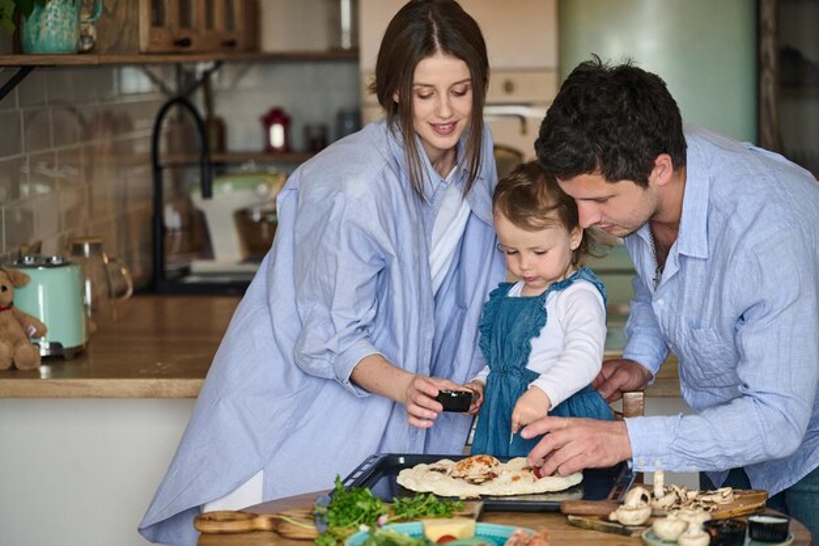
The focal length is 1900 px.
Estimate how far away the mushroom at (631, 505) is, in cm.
258.3
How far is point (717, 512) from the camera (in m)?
2.608
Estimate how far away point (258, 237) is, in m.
5.280
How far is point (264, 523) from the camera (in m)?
2.606
